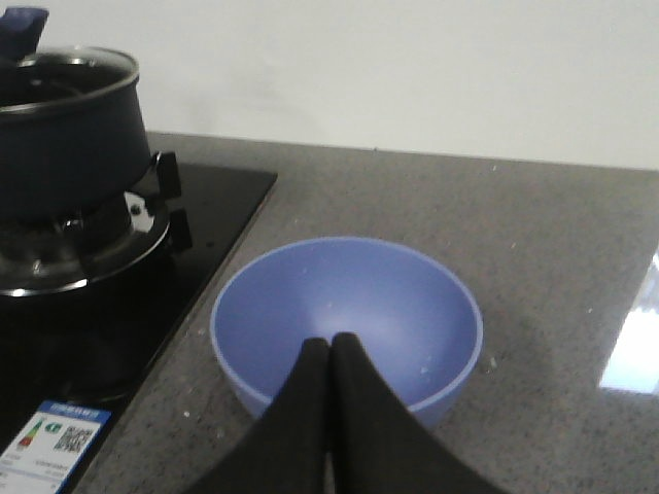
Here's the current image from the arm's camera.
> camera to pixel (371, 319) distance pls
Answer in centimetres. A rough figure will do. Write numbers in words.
Thirty-five centimetres
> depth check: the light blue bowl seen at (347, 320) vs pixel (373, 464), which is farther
The light blue bowl seen at (347, 320)
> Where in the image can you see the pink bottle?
Can't see any pink bottle
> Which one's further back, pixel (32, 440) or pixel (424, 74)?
Pixel (424, 74)
